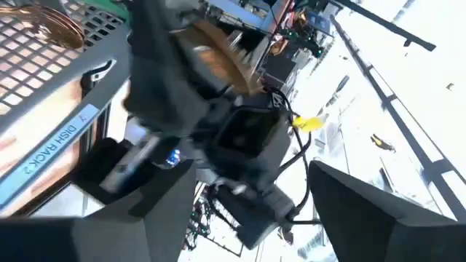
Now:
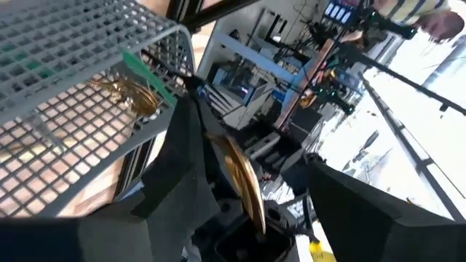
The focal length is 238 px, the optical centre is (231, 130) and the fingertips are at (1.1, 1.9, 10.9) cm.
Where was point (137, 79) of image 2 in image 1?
[53, 6]
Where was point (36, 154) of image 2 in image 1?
out of view
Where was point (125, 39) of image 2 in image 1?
out of view
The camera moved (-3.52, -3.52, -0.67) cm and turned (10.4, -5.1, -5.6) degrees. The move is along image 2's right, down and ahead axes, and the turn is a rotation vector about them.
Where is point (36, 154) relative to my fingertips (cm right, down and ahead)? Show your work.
Same point in image 1: out of view, so can't triangulate
Estimated depth: about 22.9 cm
Right of the camera: about -19.1 cm
Down from the camera: about 2.4 cm
Offset = (right, down, depth) - fingertips = (-19.1, 2.4, 22.9) - (1.1, 1.9, 10.9) = (-20.2, 0.5, 12.0) cm
Between the fingers? no
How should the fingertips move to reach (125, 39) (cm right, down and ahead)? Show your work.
Same point in image 1: out of view, so can't triangulate
Estimated depth: about 22.2 cm
Right of the camera = (x - centre x) * depth / focal length = (125 - 231) * 22.2 / 238 = -9.9 cm
Down from the camera = (y - centre y) * depth / focal length = (39 - 130) * 22.2 / 238 = -8.5 cm
Offset = (right, down, depth) - fingertips = (-9.9, -8.5, 22.2) - (1.1, 1.9, 10.9) = (-11.0, -10.4, 11.3) cm
Between the fingers? no
